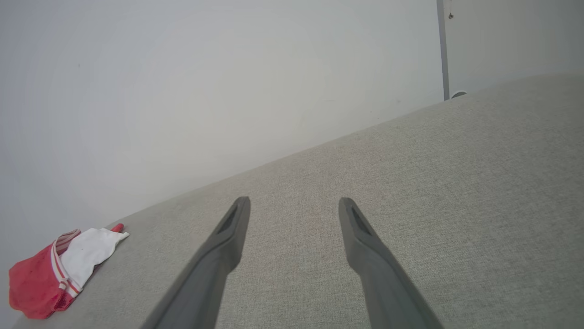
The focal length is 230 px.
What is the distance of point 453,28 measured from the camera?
1.587 ft

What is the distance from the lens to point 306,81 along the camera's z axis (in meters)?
0.516

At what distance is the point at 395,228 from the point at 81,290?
0.487 m

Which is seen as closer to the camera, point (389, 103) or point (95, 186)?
point (389, 103)

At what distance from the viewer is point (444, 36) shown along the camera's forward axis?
480mm

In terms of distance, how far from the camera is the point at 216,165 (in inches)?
25.95

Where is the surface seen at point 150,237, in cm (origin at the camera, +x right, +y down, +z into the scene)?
(-25.0, 9.9, 39.3)

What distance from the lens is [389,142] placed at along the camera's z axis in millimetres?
321

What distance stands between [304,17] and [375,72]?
0.627ft

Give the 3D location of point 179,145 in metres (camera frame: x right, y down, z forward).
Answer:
(-0.315, -0.099, 0.625)

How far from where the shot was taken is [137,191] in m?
0.727

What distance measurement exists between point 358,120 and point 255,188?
1.117ft

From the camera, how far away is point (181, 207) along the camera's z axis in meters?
0.446

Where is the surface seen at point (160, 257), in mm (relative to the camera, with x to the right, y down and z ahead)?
(-193, 111, 327)

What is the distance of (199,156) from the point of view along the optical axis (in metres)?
0.643

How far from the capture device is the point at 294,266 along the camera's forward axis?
217 mm

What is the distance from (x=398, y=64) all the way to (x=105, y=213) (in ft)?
3.343

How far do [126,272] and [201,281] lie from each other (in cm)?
37.0

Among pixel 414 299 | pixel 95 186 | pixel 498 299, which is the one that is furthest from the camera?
pixel 95 186

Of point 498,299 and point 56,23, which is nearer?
point 498,299

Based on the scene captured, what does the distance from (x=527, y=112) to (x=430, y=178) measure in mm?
160

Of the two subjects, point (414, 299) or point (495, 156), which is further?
point (495, 156)

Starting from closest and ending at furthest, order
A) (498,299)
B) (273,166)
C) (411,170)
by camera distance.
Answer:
1. (498,299)
2. (411,170)
3. (273,166)
